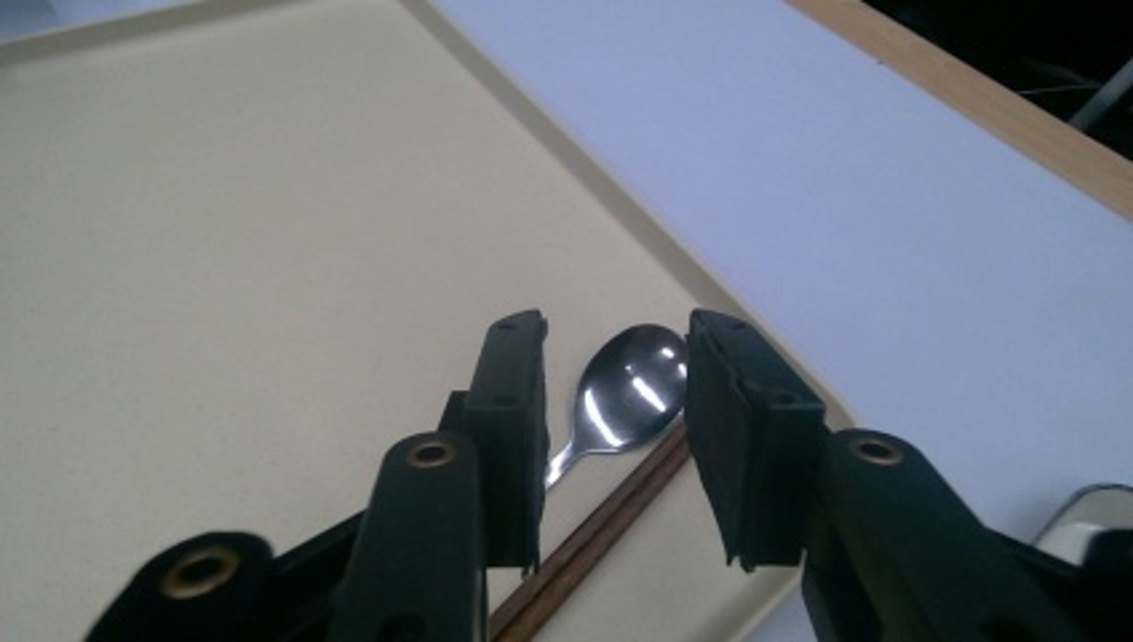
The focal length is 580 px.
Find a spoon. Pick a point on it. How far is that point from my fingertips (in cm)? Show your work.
Where the fingertips would meet: pixel (611, 354), depth ~ 11.2 cm
Spoon: pixel (631, 383), depth ~ 19.7 cm
Ahead = object depth - fingertip depth = 19.7 - 11.2 = 8.5 cm
Right of the fingertips ~ 1.4 cm
Down from the fingertips ~ 1.5 cm
Straight-line distance = sqrt(ahead**2 + right**2 + down**2) = sqrt(8.5**2 + 1.4**2 + 1.5**2) = 8.7 cm
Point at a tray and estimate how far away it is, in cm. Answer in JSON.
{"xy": [297, 196], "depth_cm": 24.8}
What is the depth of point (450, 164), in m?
0.267
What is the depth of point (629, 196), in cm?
25.2
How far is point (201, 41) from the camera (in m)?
0.299
